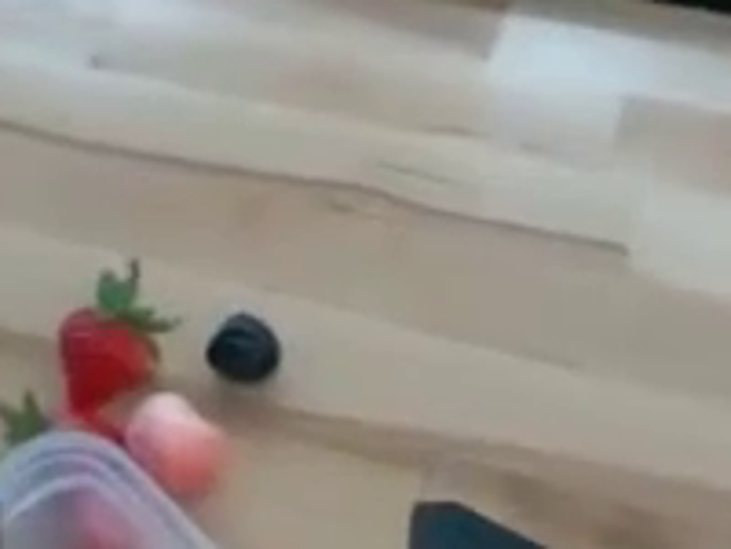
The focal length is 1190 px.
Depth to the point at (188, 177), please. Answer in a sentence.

I'd estimate 48 cm.

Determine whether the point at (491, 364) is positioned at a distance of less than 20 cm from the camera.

Nope.

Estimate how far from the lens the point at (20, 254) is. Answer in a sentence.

The point at (20, 254) sits about 45 cm away.

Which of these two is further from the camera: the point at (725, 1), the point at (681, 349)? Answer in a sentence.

The point at (725, 1) is further away.

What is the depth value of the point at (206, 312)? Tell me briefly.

Roughly 44 cm.

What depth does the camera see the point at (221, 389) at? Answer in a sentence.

That's 42 cm.

